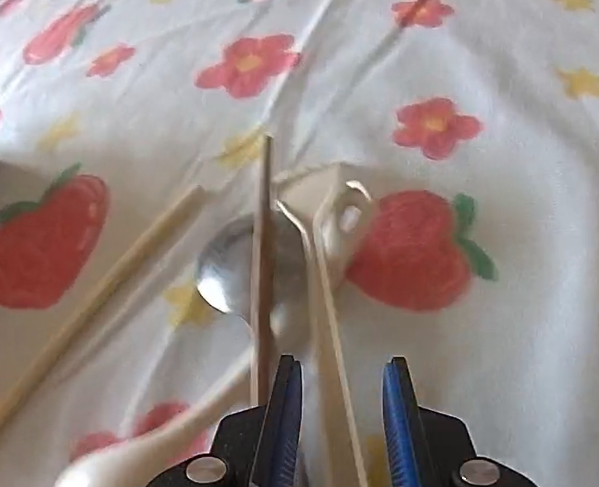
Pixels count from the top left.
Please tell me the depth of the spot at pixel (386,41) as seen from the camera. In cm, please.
24.5 centimeters
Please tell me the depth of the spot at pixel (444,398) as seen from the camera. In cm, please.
14.1 centimeters
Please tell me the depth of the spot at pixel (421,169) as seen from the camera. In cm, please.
19.2 centimeters
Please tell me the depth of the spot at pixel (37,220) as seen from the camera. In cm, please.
23.1 centimeters
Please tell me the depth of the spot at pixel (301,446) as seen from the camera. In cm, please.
14.2 centimeters
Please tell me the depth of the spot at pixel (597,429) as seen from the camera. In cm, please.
12.3 centimeters
